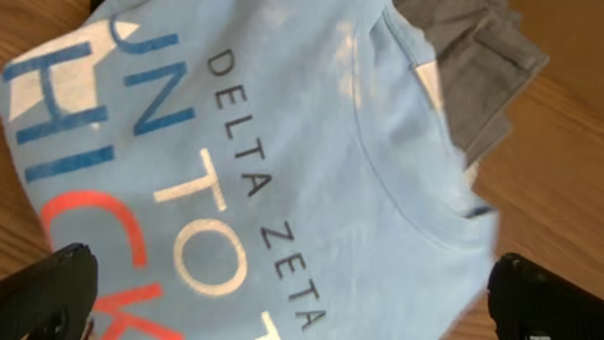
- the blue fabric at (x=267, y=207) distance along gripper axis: 9.5 cm
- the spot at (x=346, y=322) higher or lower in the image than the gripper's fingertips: lower
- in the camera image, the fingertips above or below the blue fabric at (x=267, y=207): below
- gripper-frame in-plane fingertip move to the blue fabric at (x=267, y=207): 1.4 cm to the left, 5.7 cm down
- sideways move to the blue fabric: 1.4 cm to the left
